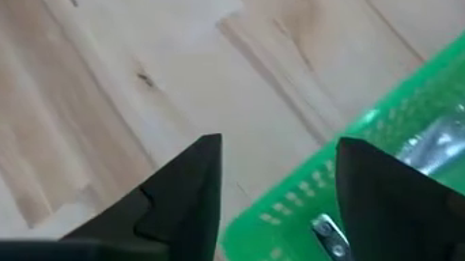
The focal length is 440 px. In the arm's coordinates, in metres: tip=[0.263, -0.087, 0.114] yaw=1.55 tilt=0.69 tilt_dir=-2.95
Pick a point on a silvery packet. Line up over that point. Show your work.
Silvery packet: pixel (438, 142)
Spot straight below the gripper: (293, 175)
Gap right in the picture ≈ 0.071 m
Gap up in the picture ≈ 0.019 m
Picture right, in the arm's axes = (cos(yaw), sin(yaw)) = (cos(1.55), sin(1.55)) = (0.021, 1.000)
Picture up, in the arm's axes = (-sin(yaw), cos(yaw)) = (-1.000, 0.021)
Move = gap right × picture right + gap up × picture up = 0.071 × (0.021, 1.000) + 0.019 × (-1.000, 0.021) = (-0.018, 0.071) m
Target = tip + move = (0.263, -0.087) + (-0.018, 0.071) = (0.245, -0.016) m
Length of the move = √((-0.018)² + 0.071²) = 0.073 m
Already lined up (within 0.02 m)? 0.073 ≥ 0.02, so no
